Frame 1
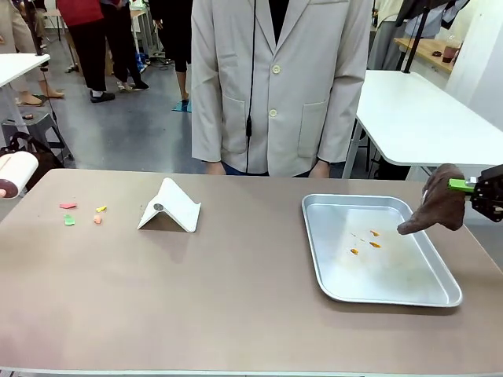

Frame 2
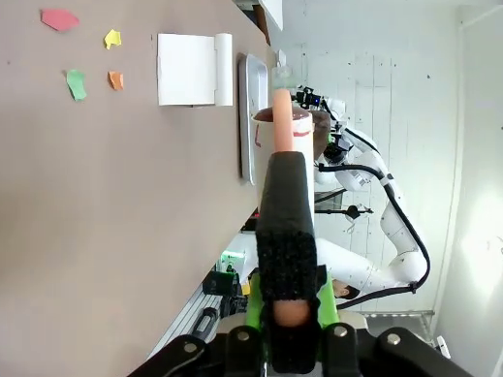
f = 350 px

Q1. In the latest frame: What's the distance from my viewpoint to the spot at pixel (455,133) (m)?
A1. roughly 3.595 metres

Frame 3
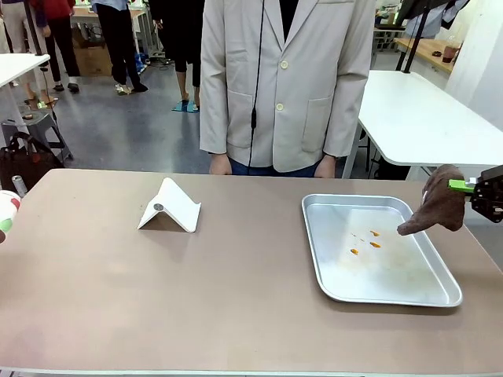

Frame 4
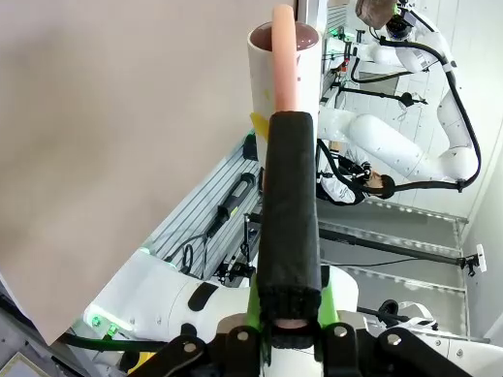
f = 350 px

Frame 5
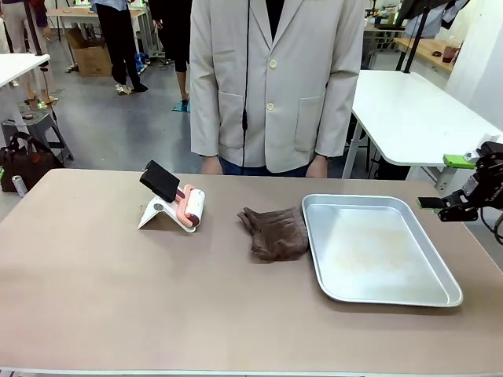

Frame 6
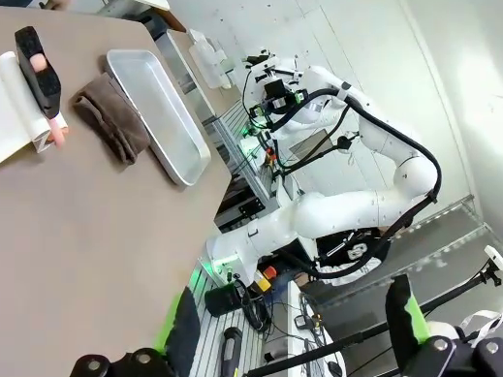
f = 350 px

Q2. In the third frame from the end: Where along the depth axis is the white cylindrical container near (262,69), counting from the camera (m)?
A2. roughly 0.179 metres

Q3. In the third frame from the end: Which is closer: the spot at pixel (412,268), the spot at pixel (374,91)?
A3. the spot at pixel (374,91)

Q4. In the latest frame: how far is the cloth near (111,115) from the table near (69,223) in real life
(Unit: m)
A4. roughly 0.266 metres

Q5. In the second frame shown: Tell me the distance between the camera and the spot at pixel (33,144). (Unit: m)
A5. roughly 0.252 metres

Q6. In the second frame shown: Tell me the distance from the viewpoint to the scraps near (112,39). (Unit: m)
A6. roughly 0.346 metres

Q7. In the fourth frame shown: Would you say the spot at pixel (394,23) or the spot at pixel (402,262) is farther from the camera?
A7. the spot at pixel (402,262)

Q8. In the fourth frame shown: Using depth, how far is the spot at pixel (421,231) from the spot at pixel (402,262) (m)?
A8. roughly 0.716 metres

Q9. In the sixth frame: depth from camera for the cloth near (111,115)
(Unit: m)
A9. roughly 0.620 metres

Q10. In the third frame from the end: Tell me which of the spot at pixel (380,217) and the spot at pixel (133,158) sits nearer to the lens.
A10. the spot at pixel (133,158)

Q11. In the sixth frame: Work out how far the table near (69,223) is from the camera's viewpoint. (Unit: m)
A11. roughly 0.428 metres

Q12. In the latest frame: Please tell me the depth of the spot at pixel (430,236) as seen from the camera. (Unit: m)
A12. roughly 3.823 metres

